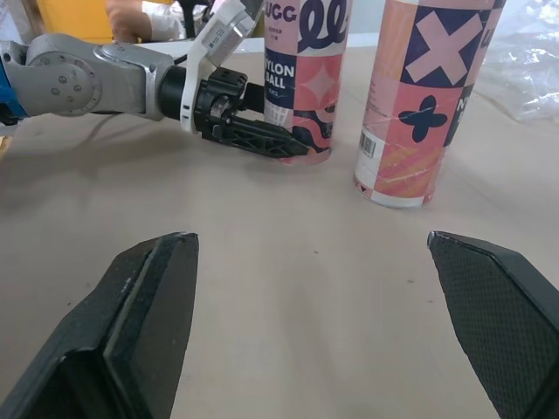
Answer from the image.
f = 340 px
what is distance of the surface at (396,60) to the camera
(in cm) Round it. Number only.
21

Work out whether the surface at (534,191) or the surface at (431,19) is the more distant one.
surface at (534,191)

Is the surface at (193,154) more than 10 cm from where the picture was taken?
yes

The surface at (193,154) and the surface at (543,43): distance, in cm? Round it. Number only.
46

quick q: the surface at (543,43) under 67 cm from the cam?
yes

Does the surface at (446,106) lie beyond 9 cm of the camera?
yes

I want to know how far the surface at (446,106) is from the surface at (396,60). (in cm) Round it. Number only.
4

